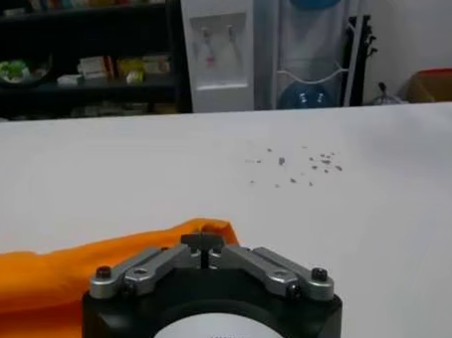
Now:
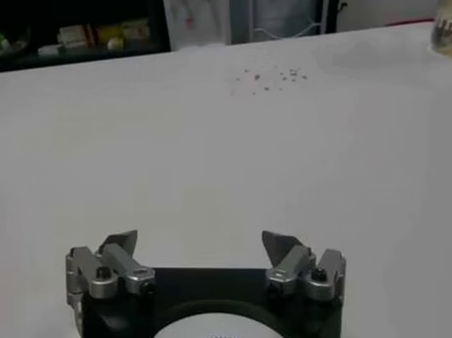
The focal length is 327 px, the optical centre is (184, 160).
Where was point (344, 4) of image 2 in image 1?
[374, 50]
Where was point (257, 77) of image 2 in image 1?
[282, 160]
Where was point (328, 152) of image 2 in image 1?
[375, 300]
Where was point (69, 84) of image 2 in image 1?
[69, 145]
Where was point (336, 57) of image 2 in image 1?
[377, 140]
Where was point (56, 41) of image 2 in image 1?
[76, 71]
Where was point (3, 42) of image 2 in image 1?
[24, 70]
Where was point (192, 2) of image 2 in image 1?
[215, 42]
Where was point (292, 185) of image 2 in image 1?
out of view
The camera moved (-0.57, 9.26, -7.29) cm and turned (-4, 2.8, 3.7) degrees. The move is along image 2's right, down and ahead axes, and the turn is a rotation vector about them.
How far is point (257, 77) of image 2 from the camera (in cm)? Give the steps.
Match in image 1: (282, 160)
Lens distortion: small
Corrected for the turn = (282, 160) rotated by (4, -2.8, -3.7) degrees = (264, 132)
Disparity in y = 132 - 77 = 55 px
Pixels from centre = 132 - 160 = -28 px
Depth = (focal length * move down - pixels from centre * move ahead) / disparity = (327 * 9.26 - (-28) * (-7.29)) / 55 = (3028.02 - 204.12) / 55 = 2823.9 / 55 = 51.3 cm
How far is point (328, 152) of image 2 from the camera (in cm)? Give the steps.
Match in image 1: (375, 300)
Lens distortion: small
Corrected for the turn = (375, 300) rotated by (4, -2.8, -3.7) degrees = (357, 259)
Disparity in y = 259 - 152 = 107 px
Pixels from centre = 259 - 160 = 99 px
Depth = (focal length * move down - pixels from centre * move ahead) / disparity = (327 * 9.26 - 99 * (-7.29)) / 107 = (3028.02 - (-721.71)) / 107 = 3749.73 / 107 = 35.0 cm
